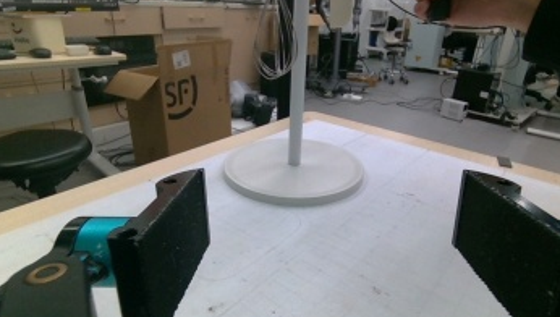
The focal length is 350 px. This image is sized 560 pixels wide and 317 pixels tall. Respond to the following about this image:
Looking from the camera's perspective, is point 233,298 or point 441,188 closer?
point 233,298

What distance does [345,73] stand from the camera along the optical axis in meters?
3.740

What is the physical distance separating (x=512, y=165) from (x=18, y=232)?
0.727 m

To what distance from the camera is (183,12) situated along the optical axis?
9.274 ft

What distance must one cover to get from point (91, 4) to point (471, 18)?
183.5cm

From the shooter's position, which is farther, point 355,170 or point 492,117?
point 492,117

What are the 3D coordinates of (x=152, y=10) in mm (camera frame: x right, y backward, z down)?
(-925, -2656, -1083)

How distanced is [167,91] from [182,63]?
16.0 centimetres

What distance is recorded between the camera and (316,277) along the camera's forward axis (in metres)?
0.324

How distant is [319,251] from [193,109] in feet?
5.450

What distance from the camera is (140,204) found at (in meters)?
0.439

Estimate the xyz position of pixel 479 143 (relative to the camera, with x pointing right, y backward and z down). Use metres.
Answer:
(1.443, -2.456, -0.111)

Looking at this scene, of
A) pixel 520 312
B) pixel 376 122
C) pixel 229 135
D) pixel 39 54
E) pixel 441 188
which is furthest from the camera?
pixel 376 122

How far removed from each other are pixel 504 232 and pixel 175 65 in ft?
5.982

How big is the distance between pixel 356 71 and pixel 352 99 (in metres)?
0.684

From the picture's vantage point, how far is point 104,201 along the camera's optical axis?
1.462 ft

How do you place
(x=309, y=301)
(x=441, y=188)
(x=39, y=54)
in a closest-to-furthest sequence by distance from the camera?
(x=309, y=301), (x=441, y=188), (x=39, y=54)

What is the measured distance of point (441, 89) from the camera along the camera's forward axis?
3853mm

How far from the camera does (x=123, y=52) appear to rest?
2.565m

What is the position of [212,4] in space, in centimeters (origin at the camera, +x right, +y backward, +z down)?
(-55.6, -301.4, -129.1)

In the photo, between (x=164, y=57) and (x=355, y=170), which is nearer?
(x=355, y=170)

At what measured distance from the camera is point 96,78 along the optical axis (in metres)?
1.850

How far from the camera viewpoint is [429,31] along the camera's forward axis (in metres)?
4.730
